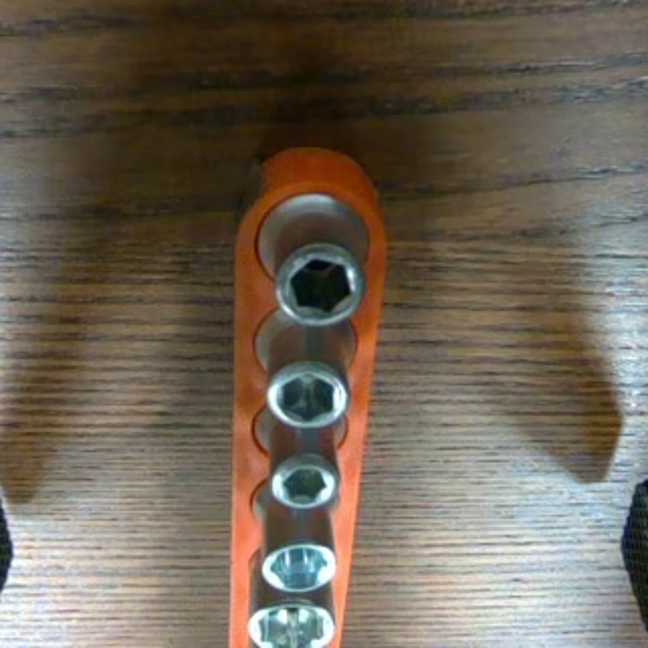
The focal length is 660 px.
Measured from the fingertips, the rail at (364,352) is 3.4 cm away.
